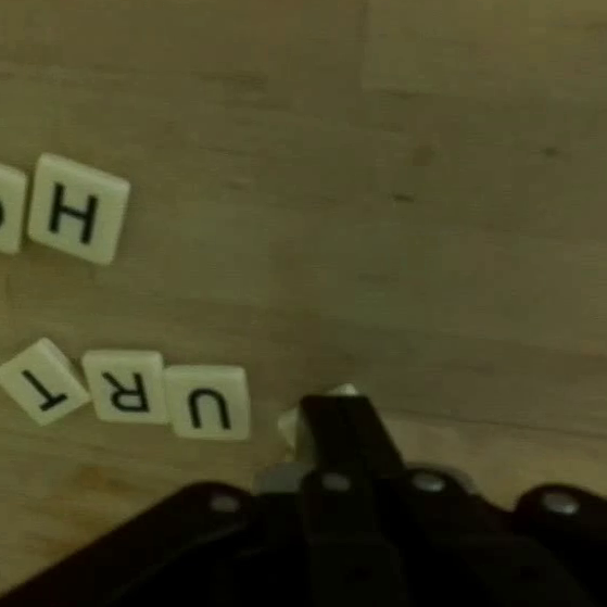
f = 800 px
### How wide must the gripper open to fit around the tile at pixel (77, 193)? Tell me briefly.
About 1.9 centimeters, judging by the image.

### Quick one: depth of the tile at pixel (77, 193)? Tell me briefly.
I'd say 15.7 centimeters.

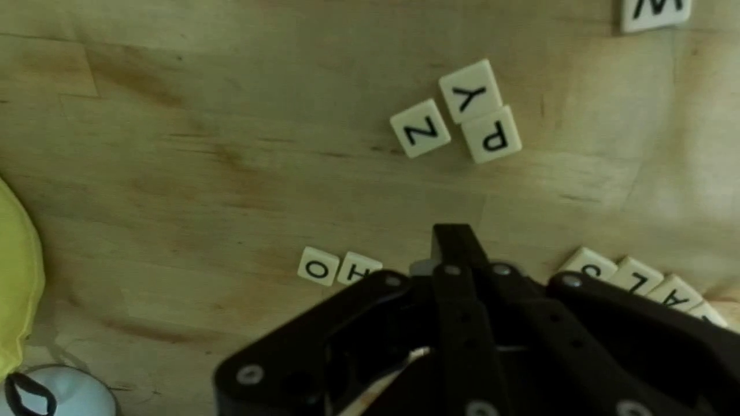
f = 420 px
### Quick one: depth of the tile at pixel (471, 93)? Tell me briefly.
I'd say 15.6 centimeters.

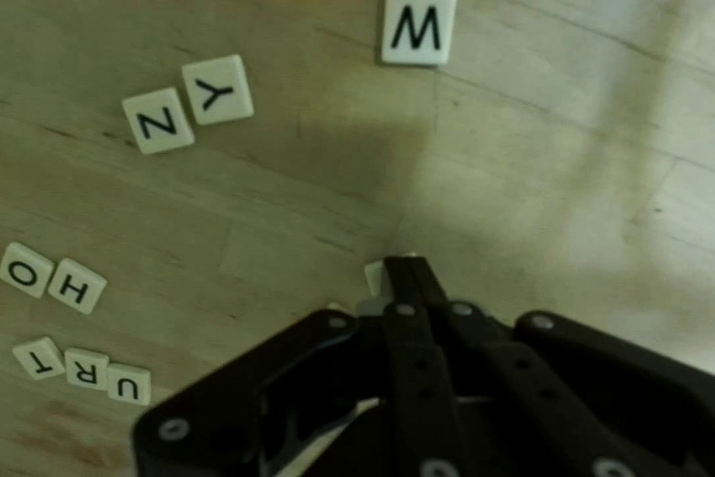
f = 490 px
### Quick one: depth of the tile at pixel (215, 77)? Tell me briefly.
I'd say 14.8 centimeters.

